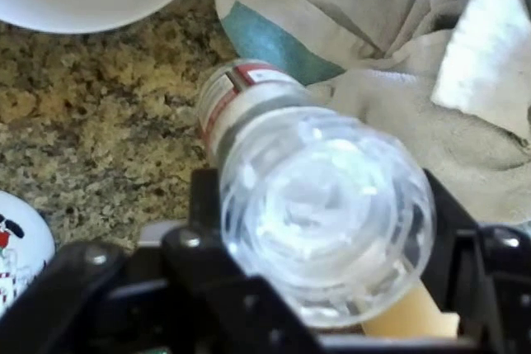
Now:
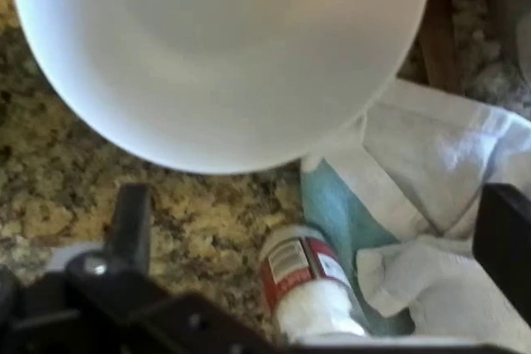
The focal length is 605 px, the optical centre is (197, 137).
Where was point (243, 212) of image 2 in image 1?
[186, 69]
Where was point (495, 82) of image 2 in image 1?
out of view
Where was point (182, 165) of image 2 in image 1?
[68, 29]
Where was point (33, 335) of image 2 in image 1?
on the gripper
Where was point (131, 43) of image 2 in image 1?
out of view
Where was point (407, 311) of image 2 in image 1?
hidden
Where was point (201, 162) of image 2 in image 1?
[86, 23]
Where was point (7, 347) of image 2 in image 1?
on the gripper
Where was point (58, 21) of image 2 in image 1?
out of view
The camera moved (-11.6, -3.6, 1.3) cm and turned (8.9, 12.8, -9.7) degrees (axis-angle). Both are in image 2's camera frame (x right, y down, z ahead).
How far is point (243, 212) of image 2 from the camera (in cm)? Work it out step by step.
In image 1: (186, 69)
Lens distortion: small
Without the rotation = (186, 69) rotated by (-8.9, -12.8, 9.7) degrees = (53, 150)
Parallax in x = 53 − 243 = -190 px
Pixels from centre = 53 − 197 = -144 px
Depth = (focal length × move right − pixels from centre × move ahead) / parallax = (605 × (-11.6) − (-144) × 1.3) / (-190) = (-7018 − (-187.2)) / (-190) = -6830.8 / (-190) = 36.0 cm
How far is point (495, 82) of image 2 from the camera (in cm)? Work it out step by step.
In image 1: out of view, so can't triangulate
Estimated depth ≈ 33.7 cm
